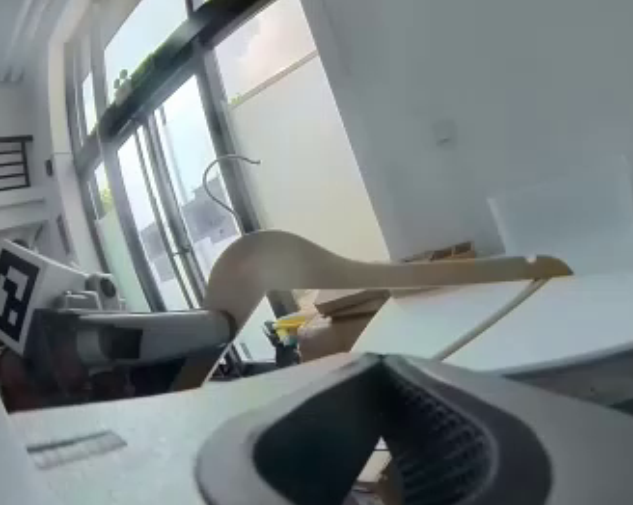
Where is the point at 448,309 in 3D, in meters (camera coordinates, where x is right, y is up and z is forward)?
(0.353, -0.165, 0.742)

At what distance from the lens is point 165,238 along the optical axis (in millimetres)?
2433

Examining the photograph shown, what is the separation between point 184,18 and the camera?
5.970ft

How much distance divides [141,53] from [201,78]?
1011 mm

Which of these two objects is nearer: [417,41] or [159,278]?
[417,41]

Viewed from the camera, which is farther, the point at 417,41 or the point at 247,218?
the point at 247,218

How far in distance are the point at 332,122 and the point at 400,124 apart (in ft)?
1.836

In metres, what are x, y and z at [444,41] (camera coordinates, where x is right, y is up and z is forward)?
(0.463, 0.810, 0.861)

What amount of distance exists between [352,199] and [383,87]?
25.80 inches

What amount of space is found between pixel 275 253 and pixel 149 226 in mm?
2820

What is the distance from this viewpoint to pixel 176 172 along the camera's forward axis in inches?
89.63

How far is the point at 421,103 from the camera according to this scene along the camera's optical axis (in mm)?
981

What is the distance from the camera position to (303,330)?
1155 millimetres

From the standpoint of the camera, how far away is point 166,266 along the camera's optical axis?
259.0 centimetres

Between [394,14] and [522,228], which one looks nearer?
[522,228]

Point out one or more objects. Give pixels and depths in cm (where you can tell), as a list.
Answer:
- container (566, 201): 51.8 cm
- hanger (344, 272)

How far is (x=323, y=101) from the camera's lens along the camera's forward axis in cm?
150.3

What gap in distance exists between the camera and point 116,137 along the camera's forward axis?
2610 millimetres
